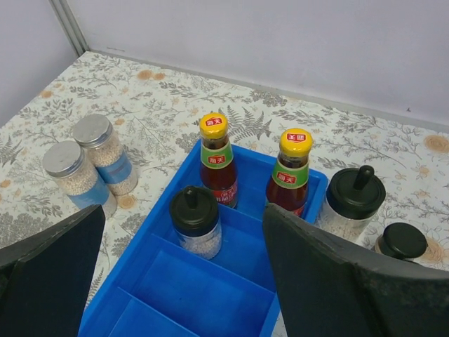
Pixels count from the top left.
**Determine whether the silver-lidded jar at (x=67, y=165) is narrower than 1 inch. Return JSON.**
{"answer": false}

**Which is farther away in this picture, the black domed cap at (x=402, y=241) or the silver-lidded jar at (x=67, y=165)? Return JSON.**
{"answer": "silver-lidded jar"}

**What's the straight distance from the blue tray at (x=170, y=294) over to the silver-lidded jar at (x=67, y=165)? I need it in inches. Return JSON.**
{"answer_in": 9.1}

